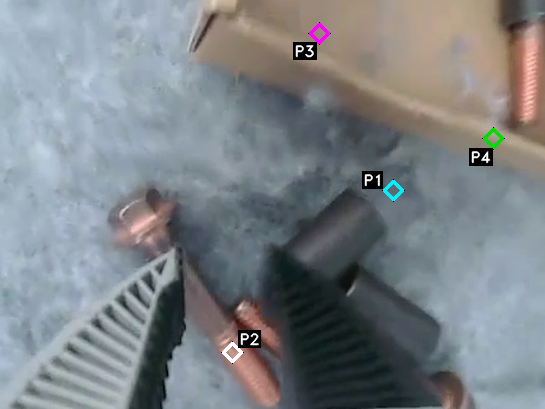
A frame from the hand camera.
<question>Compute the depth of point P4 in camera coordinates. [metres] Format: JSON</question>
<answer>{"value_m": 0.136}</answer>
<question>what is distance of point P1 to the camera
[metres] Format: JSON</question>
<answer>{"value_m": 0.162}</answer>
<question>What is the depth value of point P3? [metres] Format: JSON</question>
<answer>{"value_m": 0.156}</answer>
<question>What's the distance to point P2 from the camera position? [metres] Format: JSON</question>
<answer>{"value_m": 0.144}</answer>
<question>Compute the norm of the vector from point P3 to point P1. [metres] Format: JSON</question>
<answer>{"value_m": 0.051}</answer>
